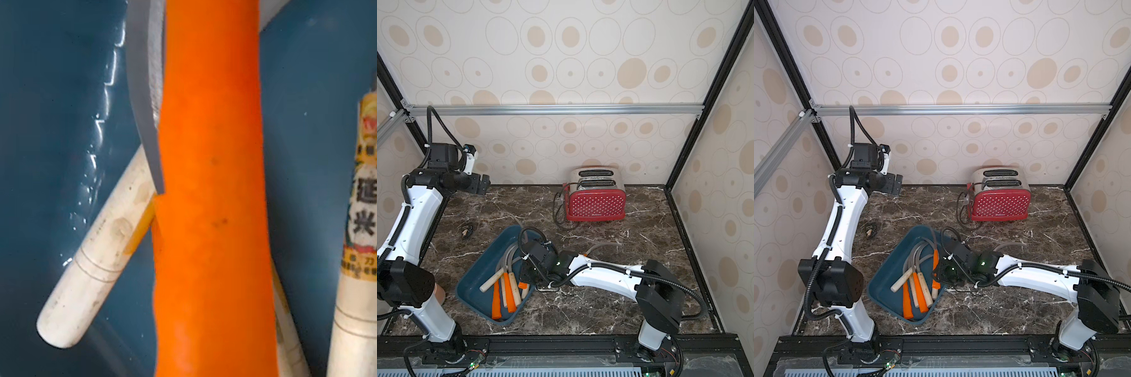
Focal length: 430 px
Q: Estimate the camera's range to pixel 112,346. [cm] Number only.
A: 28.8
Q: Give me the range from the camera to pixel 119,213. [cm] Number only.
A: 20.2
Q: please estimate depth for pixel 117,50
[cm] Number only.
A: 25.2
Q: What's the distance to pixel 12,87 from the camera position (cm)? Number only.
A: 23.7
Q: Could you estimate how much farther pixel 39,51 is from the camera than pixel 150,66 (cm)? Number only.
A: 4.6
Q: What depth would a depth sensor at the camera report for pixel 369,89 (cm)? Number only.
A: 16.8
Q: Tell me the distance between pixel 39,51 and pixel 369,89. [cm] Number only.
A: 16.4
